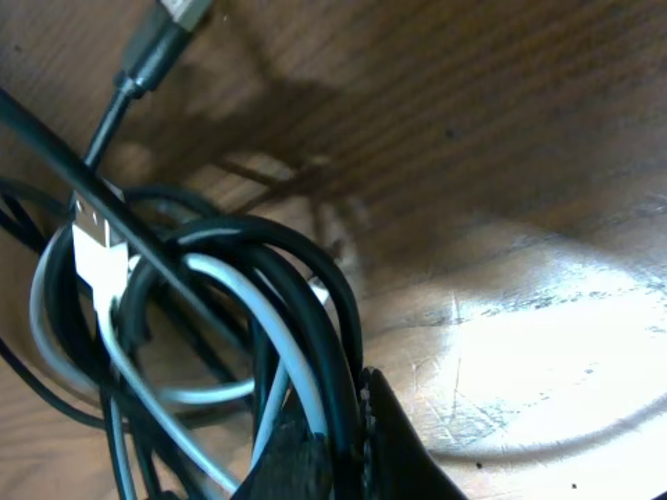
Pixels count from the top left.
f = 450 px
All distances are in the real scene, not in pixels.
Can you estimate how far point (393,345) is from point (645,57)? 8.5 centimetres
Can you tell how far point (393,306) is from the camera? 12.1 centimetres
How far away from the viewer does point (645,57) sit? 8.1 centimetres
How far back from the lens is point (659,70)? 8.1 centimetres
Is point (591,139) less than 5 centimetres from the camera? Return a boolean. false
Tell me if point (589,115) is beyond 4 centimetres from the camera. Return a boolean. true
